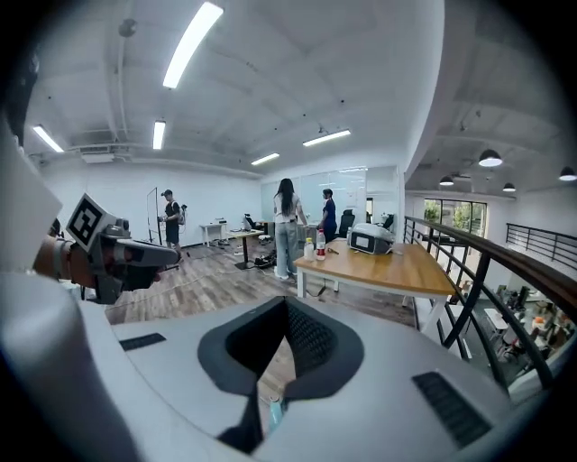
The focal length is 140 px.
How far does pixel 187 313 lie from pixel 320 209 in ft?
14.294

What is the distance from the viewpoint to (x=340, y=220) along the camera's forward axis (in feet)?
13.594

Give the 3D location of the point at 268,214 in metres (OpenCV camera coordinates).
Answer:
(-0.886, -0.711, 6.130)

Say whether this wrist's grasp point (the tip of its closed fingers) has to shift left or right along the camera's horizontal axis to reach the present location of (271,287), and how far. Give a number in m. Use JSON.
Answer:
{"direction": "left", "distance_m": 0.236}

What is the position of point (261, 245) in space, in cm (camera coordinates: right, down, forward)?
(-89.8, 54.4, 450.5)

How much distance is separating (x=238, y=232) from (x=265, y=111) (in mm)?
3249

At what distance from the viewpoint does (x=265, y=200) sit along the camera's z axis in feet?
20.348

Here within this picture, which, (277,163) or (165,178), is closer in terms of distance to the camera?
(165,178)

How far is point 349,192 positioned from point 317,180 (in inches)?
47.23

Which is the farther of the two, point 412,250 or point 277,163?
point 277,163

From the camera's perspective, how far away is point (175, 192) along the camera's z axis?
3685 mm

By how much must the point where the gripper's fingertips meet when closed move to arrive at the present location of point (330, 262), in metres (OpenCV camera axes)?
(0.325, 0.187, 0.857)

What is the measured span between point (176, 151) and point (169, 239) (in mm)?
2954

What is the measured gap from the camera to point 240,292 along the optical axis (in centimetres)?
182.5

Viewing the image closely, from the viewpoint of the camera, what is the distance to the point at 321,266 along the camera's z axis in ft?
2.942

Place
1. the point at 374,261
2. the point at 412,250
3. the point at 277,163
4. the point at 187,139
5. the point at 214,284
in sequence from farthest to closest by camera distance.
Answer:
the point at 277,163 → the point at 187,139 → the point at 214,284 → the point at 412,250 → the point at 374,261

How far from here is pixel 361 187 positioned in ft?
11.925

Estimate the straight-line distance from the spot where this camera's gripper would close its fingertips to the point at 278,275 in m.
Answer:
2.338

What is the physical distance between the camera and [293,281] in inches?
85.69

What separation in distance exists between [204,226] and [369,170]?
5.767 m

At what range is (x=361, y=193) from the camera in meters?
3.638

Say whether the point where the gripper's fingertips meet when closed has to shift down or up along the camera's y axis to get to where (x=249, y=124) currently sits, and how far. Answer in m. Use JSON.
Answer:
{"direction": "up", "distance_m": 3.228}

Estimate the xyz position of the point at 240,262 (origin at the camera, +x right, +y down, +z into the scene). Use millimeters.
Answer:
(-1116, 764, 3055)

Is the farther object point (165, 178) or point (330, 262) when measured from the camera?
point (165, 178)

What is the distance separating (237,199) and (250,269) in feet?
12.483

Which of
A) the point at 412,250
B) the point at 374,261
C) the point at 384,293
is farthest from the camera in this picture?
the point at 384,293

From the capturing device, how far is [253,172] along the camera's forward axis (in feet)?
18.454
